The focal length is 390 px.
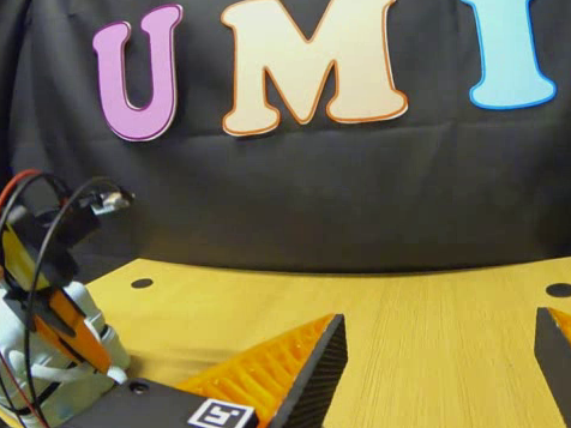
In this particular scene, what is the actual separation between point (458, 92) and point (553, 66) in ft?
0.676

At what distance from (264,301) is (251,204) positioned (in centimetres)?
22.2

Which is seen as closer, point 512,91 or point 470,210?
point 512,91

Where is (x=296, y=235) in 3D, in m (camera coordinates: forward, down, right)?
(0.798, 0.050, 0.022)

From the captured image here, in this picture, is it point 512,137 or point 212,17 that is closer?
point 512,137

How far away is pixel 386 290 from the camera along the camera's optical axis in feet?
2.297

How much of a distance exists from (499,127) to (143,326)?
31.55 inches

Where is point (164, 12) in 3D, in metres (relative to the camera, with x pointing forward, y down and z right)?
(0.735, -0.471, -0.319)

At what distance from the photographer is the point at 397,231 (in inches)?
28.73

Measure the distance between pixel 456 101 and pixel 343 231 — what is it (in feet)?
1.189

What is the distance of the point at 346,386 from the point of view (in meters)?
0.466

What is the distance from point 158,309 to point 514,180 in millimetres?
760

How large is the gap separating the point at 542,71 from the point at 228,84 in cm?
62.8

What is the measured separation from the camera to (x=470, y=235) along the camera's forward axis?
68.9 centimetres

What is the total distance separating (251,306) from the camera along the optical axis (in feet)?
2.370

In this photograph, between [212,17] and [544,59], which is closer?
[544,59]

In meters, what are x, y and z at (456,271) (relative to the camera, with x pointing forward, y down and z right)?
(0.713, 0.140, 0.331)

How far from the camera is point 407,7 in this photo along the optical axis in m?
0.608

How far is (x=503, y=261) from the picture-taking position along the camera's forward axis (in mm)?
689

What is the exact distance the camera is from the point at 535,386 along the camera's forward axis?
1.158 feet

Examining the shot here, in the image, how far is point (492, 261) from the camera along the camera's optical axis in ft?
2.282
